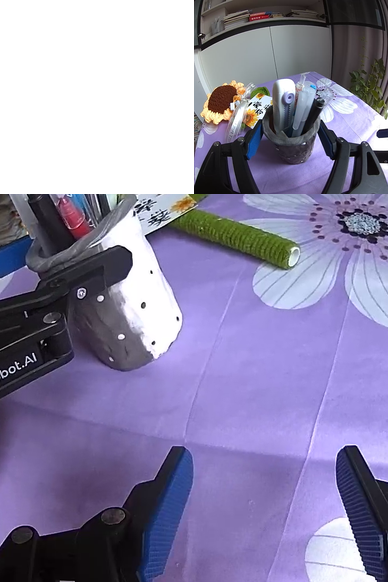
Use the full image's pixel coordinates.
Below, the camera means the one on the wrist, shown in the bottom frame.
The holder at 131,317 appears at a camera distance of 0.191 m.
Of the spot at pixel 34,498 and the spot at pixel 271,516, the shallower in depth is the spot at pixel 271,516.
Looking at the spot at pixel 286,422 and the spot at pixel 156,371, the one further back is the spot at pixel 156,371.
